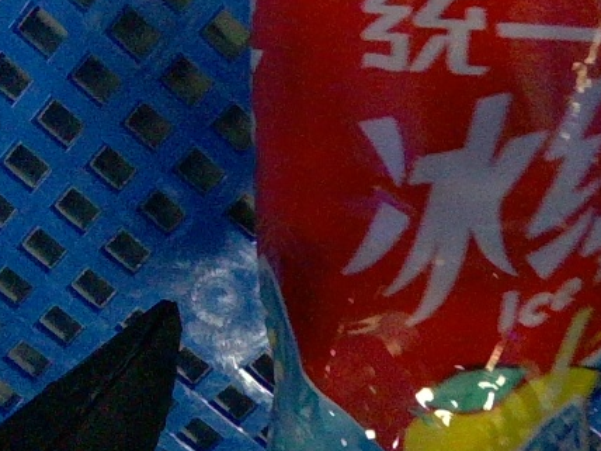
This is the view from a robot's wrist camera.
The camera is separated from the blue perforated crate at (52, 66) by 0.122 m.
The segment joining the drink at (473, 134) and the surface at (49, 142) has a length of 0.101 m.
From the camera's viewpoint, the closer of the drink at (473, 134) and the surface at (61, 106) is the drink at (473, 134).
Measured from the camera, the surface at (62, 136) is 0.126 m away.
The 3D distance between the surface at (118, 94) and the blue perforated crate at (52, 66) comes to 0.015 m.
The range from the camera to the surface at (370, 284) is 0.067 m.
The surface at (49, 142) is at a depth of 0.126 m.
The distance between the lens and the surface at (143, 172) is 0.126 m.
